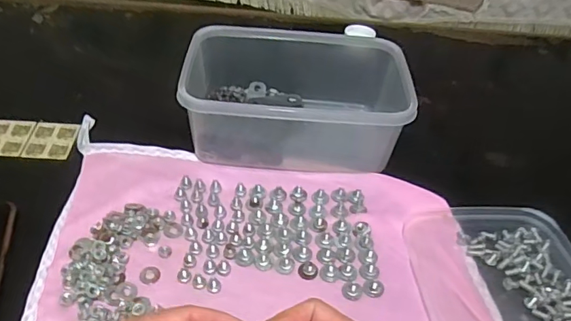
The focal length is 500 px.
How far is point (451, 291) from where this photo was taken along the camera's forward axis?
1.473 feet

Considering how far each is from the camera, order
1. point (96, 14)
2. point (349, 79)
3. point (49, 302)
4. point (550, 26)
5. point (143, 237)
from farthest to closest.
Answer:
point (550, 26) → point (96, 14) → point (349, 79) → point (143, 237) → point (49, 302)

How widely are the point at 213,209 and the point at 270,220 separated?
59 mm

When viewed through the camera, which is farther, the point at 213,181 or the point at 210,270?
the point at 213,181

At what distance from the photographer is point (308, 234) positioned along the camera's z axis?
48.4 cm

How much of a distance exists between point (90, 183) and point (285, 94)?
0.846ft

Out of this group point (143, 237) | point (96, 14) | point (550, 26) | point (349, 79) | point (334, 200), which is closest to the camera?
point (143, 237)

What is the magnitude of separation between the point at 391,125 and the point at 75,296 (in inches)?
13.35

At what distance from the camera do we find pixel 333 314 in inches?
14.19

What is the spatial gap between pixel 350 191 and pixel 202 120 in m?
0.184

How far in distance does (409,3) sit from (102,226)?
0.997 metres

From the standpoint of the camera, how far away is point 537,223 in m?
0.515

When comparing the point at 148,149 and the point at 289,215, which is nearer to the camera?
the point at 289,215

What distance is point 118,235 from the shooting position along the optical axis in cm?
46.1

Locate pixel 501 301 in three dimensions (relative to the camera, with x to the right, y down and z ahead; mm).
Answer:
(192, 126, 445)

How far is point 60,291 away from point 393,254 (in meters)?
0.303

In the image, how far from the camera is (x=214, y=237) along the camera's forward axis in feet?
1.548

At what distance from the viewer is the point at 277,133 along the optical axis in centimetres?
57.5

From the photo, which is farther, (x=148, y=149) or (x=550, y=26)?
(x=550, y=26)

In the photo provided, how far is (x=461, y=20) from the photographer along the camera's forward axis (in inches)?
48.99

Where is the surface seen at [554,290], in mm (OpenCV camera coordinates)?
(241, 117, 449)

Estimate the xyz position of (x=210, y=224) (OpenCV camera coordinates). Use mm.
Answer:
(-74, 63, 483)

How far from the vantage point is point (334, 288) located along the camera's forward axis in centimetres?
44.2
